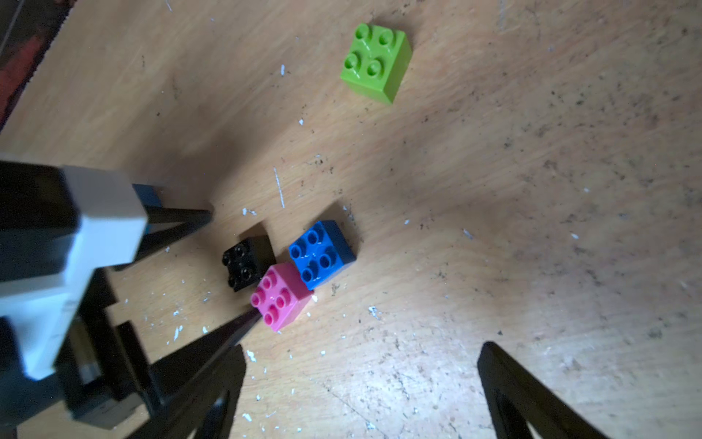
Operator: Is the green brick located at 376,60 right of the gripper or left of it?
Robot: Right.
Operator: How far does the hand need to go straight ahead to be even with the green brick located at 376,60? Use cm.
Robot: 9.7 centimetres more.
